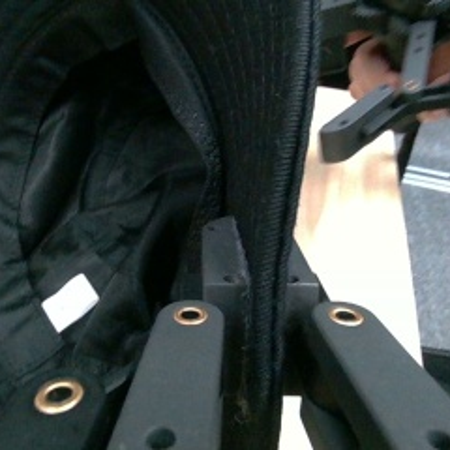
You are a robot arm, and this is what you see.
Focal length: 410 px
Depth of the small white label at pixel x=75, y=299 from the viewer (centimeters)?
24.2 centimeters
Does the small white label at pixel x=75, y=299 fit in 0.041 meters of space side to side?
yes
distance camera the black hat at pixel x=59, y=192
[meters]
0.258 meters
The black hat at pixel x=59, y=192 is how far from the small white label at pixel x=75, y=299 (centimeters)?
6.9 centimeters
